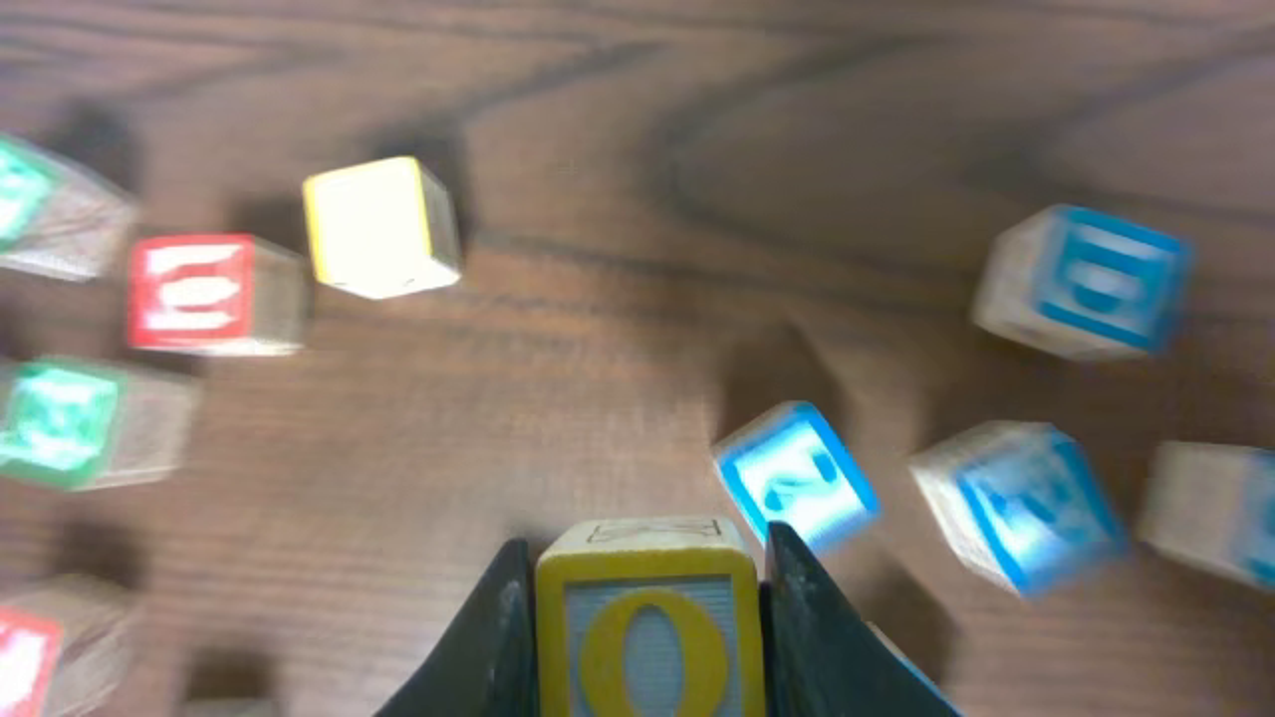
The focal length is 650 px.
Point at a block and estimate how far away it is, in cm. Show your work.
Pixel: (648, 620)
Edges: (538, 616), (758, 616)
Span in the image = 758 - 538 = 220 px
True span ~ 2.8 cm
Distance = focal length * true span / span in the image = 650 * 2.8 / 220 = 8.3 cm
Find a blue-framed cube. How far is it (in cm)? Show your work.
Pixel: (793, 480)
Edges: (744, 514), (845, 451)
Span in the image = sqrt((845 - 744)**2 + (514 - 451)**2) = 119 px
True span ~ 3.0 cm
Distance = focal length * true span / span in the image = 650 * 3.0 / 119 = 16.4 cm
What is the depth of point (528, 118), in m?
0.208
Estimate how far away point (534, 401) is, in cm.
20.0
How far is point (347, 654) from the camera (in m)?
0.196
